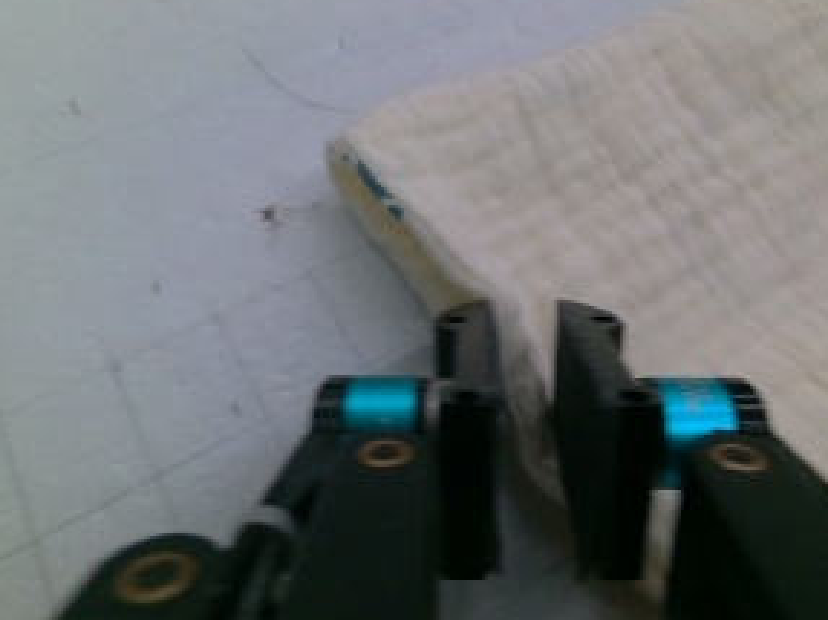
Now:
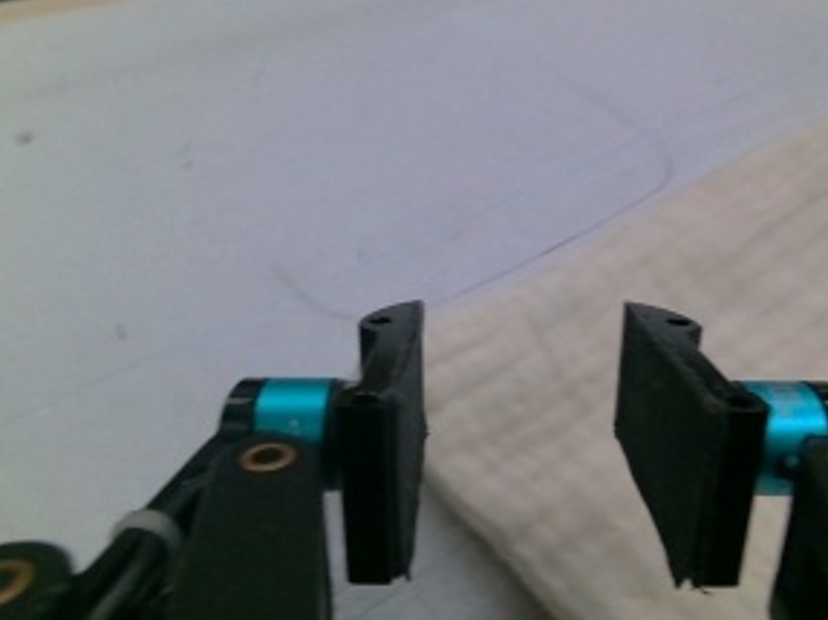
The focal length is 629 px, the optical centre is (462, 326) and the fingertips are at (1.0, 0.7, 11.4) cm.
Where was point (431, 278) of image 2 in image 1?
[415, 71]
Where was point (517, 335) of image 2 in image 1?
[503, 119]
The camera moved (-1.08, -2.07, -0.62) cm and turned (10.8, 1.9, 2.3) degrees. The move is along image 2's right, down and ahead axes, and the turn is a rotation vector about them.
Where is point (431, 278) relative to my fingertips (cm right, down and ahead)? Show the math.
Same point in image 1: (415, 71)
Lens distortion: small
Without the rotation = (415, 71) rotated by (-10.8, -1.9, -2.3) degrees = (390, 202)
Shift in y = 202 - 278 = -76 px
Pixels from centre = 202 - 326 = -124 px
Depth = (focal length * move down - pixels from centre * move ahead) / shift = (629 * (-2.07) - (-124) * (-0.62)) / (-76) = (-1302.03 - 76.88) / (-76) = -1378.91 / (-76) = 18.1 cm
Right of the camera = (x - centre x) * depth / focal length = (431 - 462) * 18.1 / 629 = -0.9 cm
Down from the camera = (y - centre y) * depth / focal length = (278 - 326) * 18.1 / 629 = -1.4 cm
From the fingertips = (right, down, depth) - fingertips = (-0.9, -1.4, 18.1) - (1.0, 0.7, 11.4) = (-1.9, -2.1, 6.7) cm
Between the fingers? no
